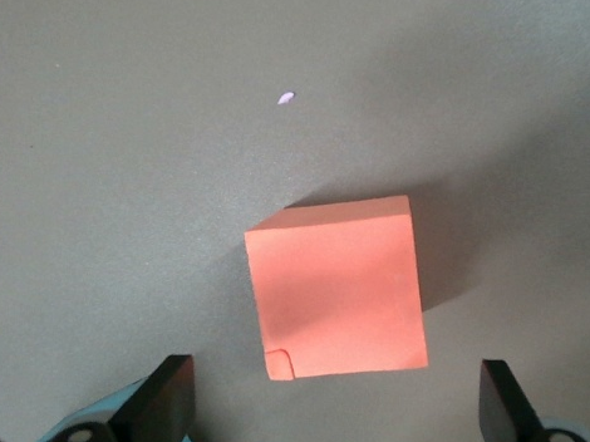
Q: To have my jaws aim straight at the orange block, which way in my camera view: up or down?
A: up
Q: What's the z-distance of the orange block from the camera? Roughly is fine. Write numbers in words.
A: seven inches
